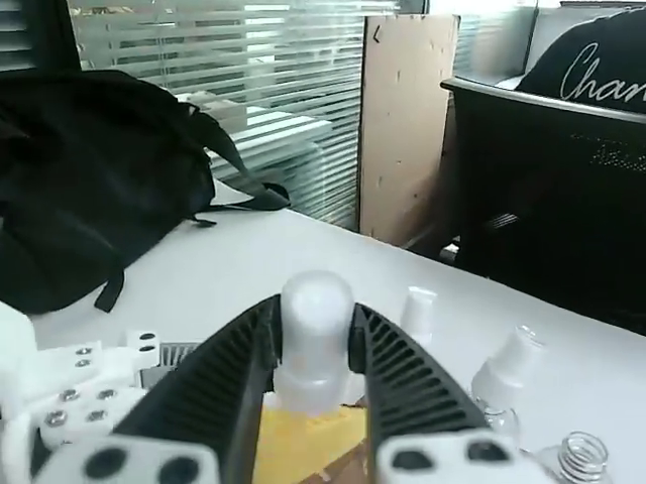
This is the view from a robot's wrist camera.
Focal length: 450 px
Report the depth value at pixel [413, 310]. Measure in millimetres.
280 mm.
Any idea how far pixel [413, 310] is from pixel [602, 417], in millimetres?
226 mm.
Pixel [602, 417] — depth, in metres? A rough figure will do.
0.38 m.
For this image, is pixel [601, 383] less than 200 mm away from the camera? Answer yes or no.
No.
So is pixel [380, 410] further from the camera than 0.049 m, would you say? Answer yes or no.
Yes.
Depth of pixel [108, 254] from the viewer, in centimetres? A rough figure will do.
54 cm.
